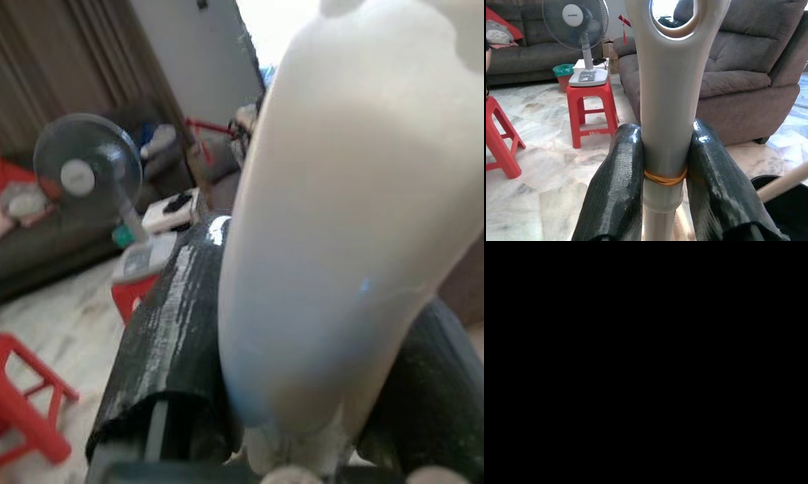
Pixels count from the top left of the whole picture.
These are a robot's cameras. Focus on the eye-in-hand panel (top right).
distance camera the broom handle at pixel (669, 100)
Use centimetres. 6.7 cm
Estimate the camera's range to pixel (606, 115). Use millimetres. 1287 mm
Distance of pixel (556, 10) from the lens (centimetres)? 99.1 cm
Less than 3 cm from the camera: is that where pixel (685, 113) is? no
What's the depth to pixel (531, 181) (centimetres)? 112.6 cm
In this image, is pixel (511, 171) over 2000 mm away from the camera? no
